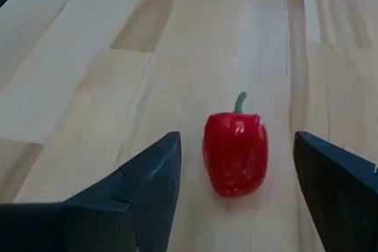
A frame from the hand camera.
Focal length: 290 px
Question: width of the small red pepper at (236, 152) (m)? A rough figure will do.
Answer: About 0.03 meters, judging by the image.

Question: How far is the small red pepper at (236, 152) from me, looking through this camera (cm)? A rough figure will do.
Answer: Somewhere near 12 centimeters.

